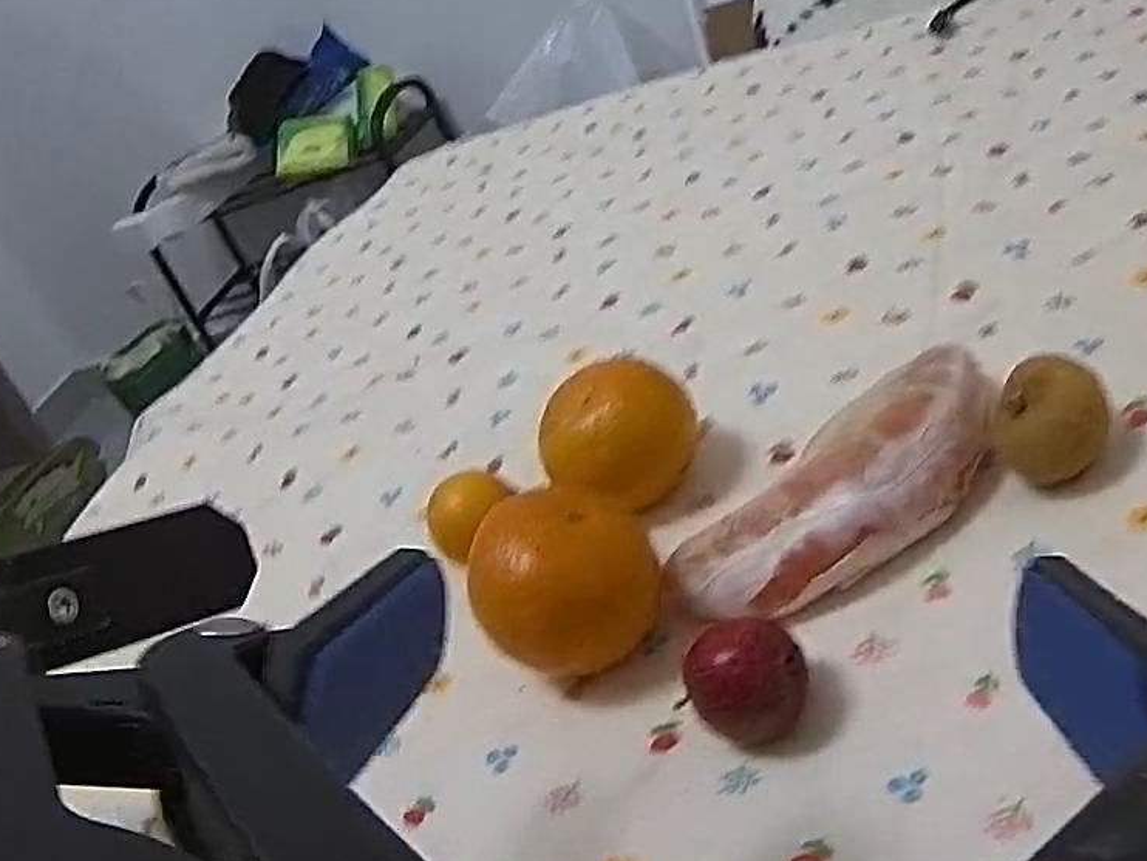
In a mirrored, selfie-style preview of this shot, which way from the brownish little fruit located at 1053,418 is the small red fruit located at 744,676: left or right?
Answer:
Right.
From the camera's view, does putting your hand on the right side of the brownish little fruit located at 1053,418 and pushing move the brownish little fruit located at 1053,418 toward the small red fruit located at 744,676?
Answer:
Yes.
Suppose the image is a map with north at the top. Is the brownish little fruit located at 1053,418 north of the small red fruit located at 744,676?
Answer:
Yes.
